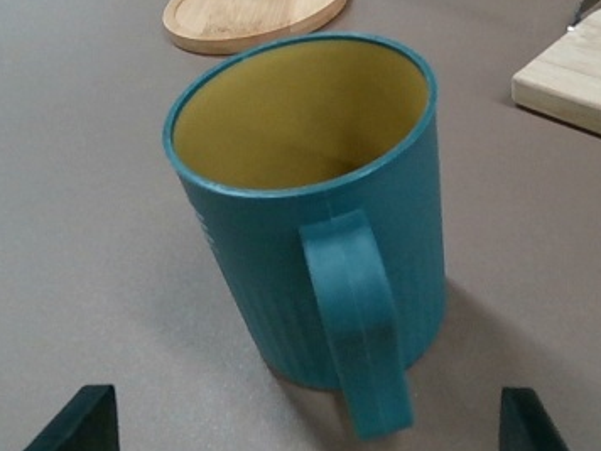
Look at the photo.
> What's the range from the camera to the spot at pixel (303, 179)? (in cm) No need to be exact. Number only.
26
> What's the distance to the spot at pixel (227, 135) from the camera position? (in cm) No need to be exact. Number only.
23
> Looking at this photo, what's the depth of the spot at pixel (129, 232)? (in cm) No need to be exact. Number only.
32
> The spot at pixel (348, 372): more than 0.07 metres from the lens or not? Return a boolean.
true
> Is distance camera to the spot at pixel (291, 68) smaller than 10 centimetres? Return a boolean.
false
